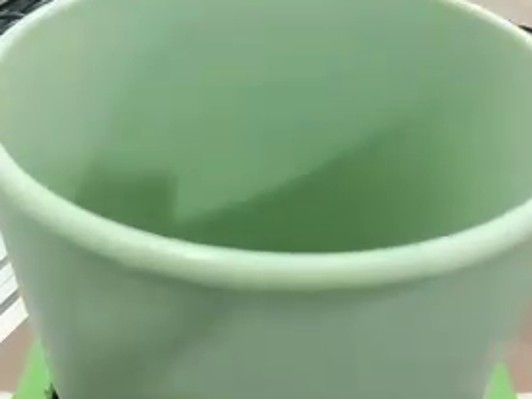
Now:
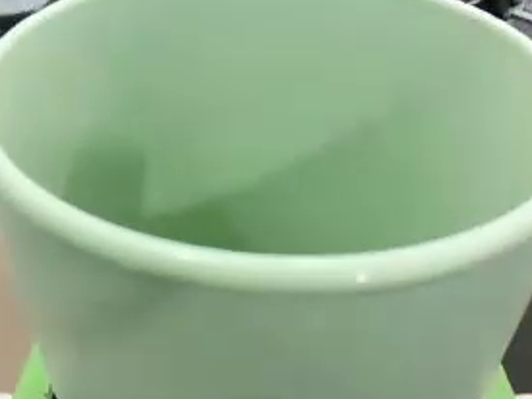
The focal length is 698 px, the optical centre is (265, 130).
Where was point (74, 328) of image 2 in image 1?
on the gripper
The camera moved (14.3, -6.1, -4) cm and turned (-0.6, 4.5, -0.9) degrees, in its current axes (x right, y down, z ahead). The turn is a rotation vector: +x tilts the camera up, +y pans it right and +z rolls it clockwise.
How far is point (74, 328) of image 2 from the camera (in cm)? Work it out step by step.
Match in image 1: it moves with the camera, so can't triangulate
Depth by eye: about 7.1 cm
